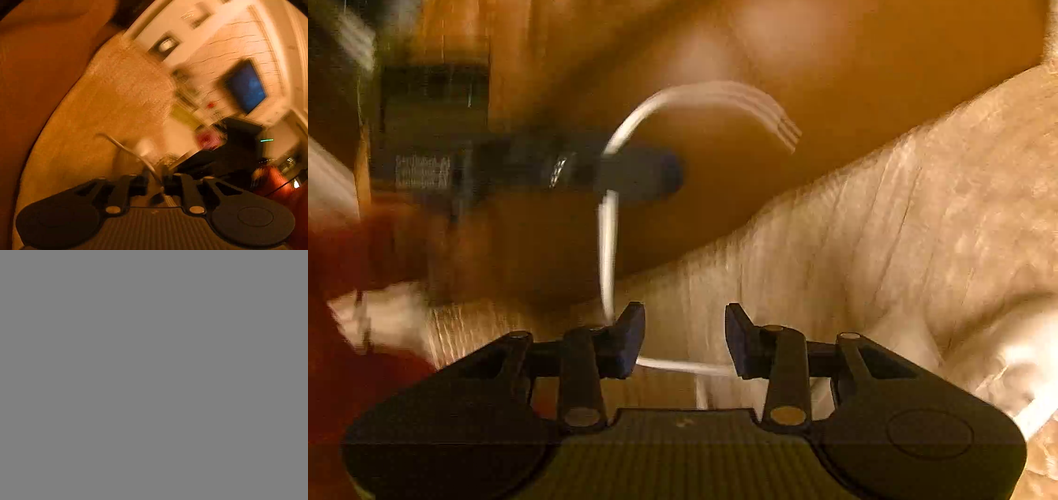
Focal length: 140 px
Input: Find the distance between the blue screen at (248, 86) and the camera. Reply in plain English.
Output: Along the camera's viewing axis, the blue screen at (248, 86) is 6.4 ft out.
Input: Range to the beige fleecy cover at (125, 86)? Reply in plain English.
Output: From where the picture was taken, the beige fleecy cover at (125, 86) is about 2.1 ft away.
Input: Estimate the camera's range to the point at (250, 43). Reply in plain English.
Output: The range from the camera to the point at (250, 43) is 5.0 ft.
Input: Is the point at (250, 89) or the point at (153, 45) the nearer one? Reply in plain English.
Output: Measured from the camera, the closer of the point at (250, 89) and the point at (153, 45) is the point at (153, 45).
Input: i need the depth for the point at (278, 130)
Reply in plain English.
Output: As far as I can tell, the point at (278, 130) is 10.0 ft from the camera.
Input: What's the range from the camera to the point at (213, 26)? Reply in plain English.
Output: The point at (213, 26) lies at roughly 4.4 ft from the camera.
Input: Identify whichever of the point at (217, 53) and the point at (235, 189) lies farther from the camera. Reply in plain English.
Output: Measured from the camera, the farther of the point at (217, 53) and the point at (235, 189) is the point at (217, 53).
